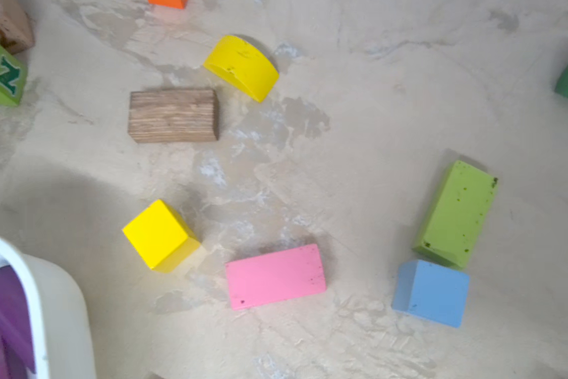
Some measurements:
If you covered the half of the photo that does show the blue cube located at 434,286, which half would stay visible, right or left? left
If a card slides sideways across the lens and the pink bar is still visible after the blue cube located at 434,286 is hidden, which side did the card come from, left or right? right
